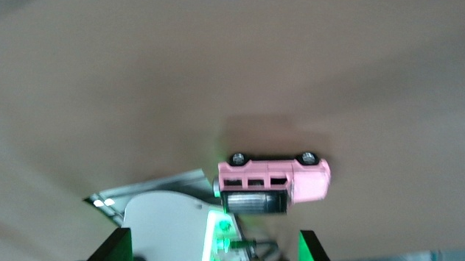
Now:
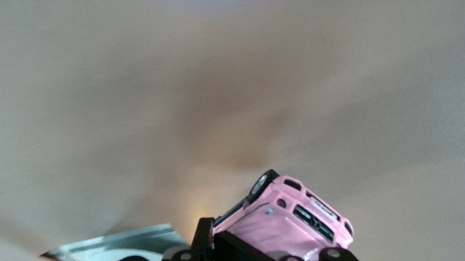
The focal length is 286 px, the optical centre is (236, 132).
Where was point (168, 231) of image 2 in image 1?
[197, 179]
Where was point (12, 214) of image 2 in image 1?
[71, 160]
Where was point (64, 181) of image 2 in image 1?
[124, 131]
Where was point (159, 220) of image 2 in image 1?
[192, 167]
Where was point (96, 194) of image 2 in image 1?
[146, 142]
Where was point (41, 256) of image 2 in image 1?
[83, 201]
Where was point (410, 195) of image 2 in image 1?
[382, 148]
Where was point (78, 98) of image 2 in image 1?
[155, 63]
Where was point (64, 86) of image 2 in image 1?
[147, 53]
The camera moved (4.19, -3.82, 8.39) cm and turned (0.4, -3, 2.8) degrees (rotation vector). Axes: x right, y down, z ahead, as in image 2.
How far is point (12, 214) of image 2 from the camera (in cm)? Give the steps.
Same point in image 1: (71, 160)
Lens distortion: small
With the camera's turn undone = (71, 160) rotated by (-0.4, 3, -2.8) degrees = (92, 169)
Shift in x = 92 - 12 = 80 px
Pixels from centre = 92 - 236 = -144 px
Depth = (focal length * move right - pixels from centre * move ahead) / shift = (286 * 4.19 - (-144) * 8.39) / 80 = (1198.34 - (-1208.16)) / 80 = 2406.5 / 80 = 30.1 cm
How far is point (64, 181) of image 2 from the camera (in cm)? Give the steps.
Same point in image 1: (124, 131)
Lens distortion: small
With the camera's turn undone = (124, 131) rotated by (-0.4, 3, -2.8) degrees = (141, 138)
Shift in x = 141 - 64 = 77 px
Pixels from centre = 141 - 236 = -95 px
Depth = (focal length * move right - pixels from centre * move ahead) / shift = (286 * 4.19 - (-95) * 8.39) / 77 = (1198.34 - (-797.05)) / 77 = 1995.39 / 77 = 25.9 cm
